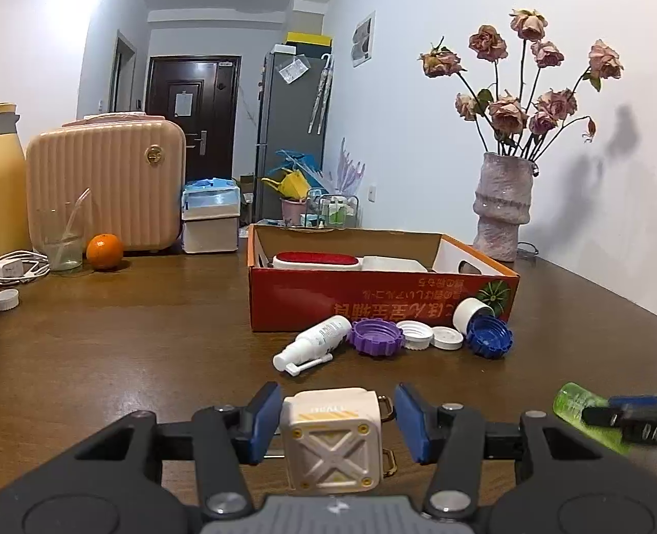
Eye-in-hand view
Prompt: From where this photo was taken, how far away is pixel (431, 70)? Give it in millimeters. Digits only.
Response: 597

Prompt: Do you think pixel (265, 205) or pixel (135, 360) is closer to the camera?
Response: pixel (135, 360)

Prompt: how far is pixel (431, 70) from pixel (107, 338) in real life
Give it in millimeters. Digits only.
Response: 638

